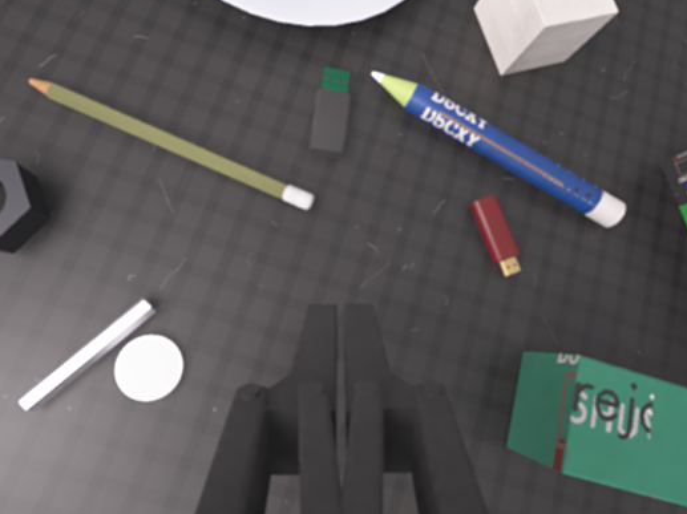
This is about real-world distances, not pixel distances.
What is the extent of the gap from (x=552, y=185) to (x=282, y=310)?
13.7 cm

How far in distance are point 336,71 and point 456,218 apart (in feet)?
0.29

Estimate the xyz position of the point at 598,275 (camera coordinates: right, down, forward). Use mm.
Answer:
(124, 9, 220)

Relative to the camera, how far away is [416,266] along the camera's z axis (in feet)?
0.68

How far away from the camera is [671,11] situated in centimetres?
25.7

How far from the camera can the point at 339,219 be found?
0.668 ft

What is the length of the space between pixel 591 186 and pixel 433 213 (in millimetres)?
76

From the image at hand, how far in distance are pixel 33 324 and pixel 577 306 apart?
23.2 cm

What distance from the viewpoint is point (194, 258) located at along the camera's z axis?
19.1 centimetres

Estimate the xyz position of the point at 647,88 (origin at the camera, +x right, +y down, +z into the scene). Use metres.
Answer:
(0.166, -0.092, 0.244)

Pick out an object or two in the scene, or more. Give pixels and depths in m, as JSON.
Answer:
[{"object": "coin", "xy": [149, 367], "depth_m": 0.179}, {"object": "plug", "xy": [331, 114], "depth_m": 0.202}, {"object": "box", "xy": [646, 436], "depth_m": 0.167}, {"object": "pencil", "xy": [173, 142], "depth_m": 0.190}, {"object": "marker", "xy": [504, 150], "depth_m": 0.209}]

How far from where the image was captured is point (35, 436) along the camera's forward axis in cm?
17.1

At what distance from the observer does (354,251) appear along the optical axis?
7.97 inches

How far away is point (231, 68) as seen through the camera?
0.21m

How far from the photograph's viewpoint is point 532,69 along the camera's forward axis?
23.4cm
